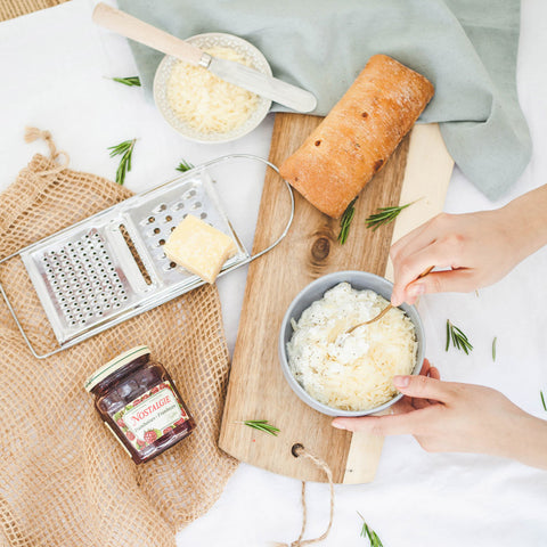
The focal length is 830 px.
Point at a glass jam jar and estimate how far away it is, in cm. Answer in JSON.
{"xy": [140, 403], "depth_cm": 73.5}
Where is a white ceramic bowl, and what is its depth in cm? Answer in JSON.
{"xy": [317, 294], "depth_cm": 76.0}
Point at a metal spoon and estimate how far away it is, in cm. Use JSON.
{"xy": [385, 308], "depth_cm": 72.7}
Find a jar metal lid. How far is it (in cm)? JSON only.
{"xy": [115, 365], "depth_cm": 73.5}
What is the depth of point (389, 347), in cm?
72.4
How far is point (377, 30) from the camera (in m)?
0.802
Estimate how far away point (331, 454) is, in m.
0.768
